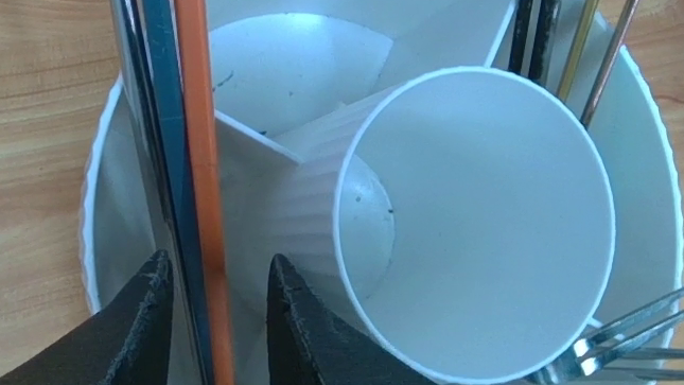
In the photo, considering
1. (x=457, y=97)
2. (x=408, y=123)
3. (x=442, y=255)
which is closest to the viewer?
(x=457, y=97)

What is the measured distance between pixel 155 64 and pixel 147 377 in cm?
6.1

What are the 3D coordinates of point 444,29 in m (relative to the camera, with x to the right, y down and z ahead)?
(0.028, -0.046, 0.203)

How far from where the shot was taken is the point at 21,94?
215mm

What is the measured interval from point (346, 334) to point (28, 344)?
0.497 ft

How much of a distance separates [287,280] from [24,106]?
0.14 metres

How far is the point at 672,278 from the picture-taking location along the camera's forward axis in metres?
0.19

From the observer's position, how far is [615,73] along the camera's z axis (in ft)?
0.63

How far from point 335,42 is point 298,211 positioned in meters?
0.09

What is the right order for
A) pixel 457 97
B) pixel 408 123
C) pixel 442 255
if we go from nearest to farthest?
pixel 457 97
pixel 408 123
pixel 442 255

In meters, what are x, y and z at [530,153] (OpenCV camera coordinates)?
(0.042, -0.009, 0.166)

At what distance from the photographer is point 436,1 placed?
20.3cm

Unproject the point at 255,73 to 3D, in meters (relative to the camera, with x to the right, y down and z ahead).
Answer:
(-0.028, -0.037, 0.215)

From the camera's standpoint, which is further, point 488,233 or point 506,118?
point 488,233

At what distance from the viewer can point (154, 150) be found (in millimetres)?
136

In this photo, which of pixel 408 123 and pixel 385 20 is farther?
pixel 385 20

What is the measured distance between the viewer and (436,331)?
6.95 inches

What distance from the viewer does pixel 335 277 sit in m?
0.14

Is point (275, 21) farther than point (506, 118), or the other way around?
point (275, 21)

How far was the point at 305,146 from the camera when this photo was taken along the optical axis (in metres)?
0.16

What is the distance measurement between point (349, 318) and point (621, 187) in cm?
9.9

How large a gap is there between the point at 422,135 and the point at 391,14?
0.05 meters

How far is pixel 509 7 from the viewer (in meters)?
0.18
